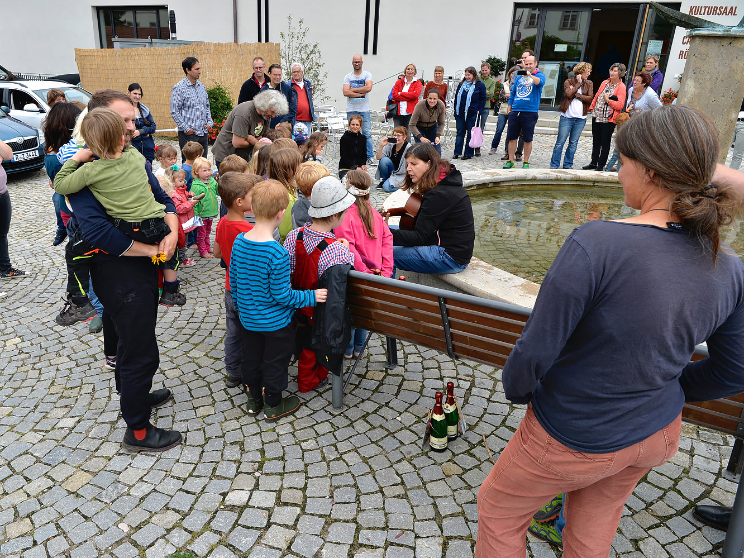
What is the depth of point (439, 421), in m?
3.316
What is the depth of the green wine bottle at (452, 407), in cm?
335.2
